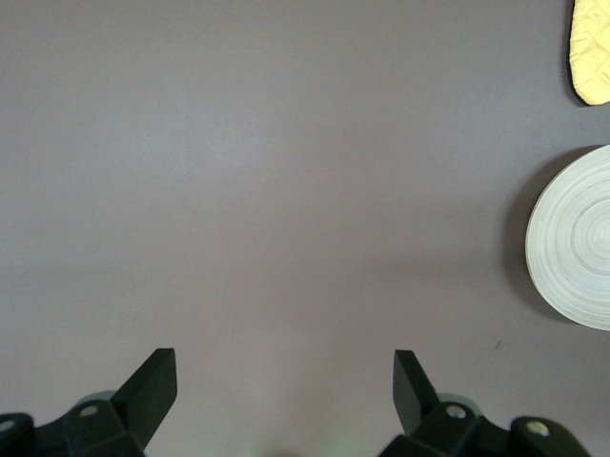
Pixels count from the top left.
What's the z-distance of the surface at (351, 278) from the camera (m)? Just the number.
0.637
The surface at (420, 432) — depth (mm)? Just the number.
95
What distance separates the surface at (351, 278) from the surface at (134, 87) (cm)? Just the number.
48.1
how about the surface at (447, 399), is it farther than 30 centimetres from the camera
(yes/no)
Yes.
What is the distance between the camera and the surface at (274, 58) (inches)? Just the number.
23.0
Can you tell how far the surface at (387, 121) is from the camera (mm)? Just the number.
592
